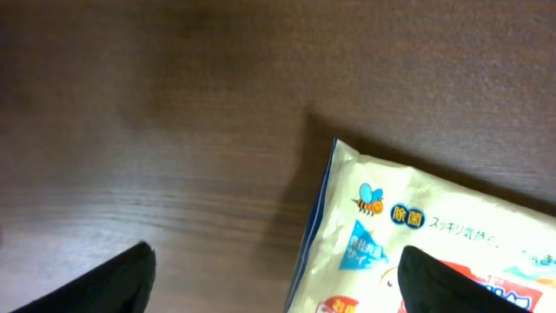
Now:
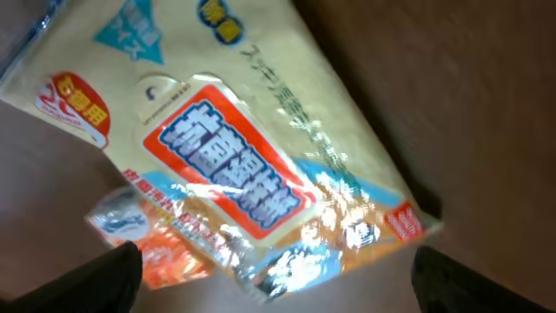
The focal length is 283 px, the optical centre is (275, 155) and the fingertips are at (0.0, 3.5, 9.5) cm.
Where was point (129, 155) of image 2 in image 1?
out of view
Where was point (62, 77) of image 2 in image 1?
[334, 301]
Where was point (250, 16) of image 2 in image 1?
[420, 201]
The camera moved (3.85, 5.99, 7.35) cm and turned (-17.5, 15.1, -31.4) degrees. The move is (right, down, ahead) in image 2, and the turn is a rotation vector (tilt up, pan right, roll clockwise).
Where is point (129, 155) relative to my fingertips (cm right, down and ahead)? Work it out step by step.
Match in image 1: out of view, so can't triangulate
Depth by eye ≈ 12.8 cm
Right of the camera = (x - centre x) · depth / focal length = (129 - 275) · 12.8 / 283 = -6.6 cm
Down from the camera = (y - centre y) · depth / focal length = (155 - 155) · 12.8 / 283 = 0.0 cm
From the fingertips = (right, down, depth) - fingertips = (-6.6, 0.0, 12.8) - (0.0, 3.5, 9.5) = (-6.6, -3.5, 3.3) cm
Between the fingers? no
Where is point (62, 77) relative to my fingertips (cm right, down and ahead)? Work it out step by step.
Match in image 1: (334, 301)
Lens distortion: small
With the camera's turn undone = (334, 301) rotated by (17.5, -15.1, 31.4) degrees = (205, 197)
Disparity in x = 205 - 62 = 143 px
Pixels from centre = 205 - 275 = -70 px
Depth = (focal length · move right - pixels from centre · move ahead) / disparity = (283 · 3.85 - (-70) · 7.35) / 143 = (1089.55 - (-514.5)) / 143 = 1604.05 / 143 = 11.2 cm
Right of the camera = (x - centre x) · depth / focal length = (62 - 275) · 11.2 / 283 = -8.4 cm
Down from the camera = (y - centre y) · depth / focal length = (77 - 155) · 11.2 / 283 = -3.1 cm
From the fingertips = (right, down, depth) - fingertips = (-8.4, -3.1, 11.2) - (0.0, 3.5, 9.5) = (-8.4, -6.6, 1.7) cm
Between the fingers? no
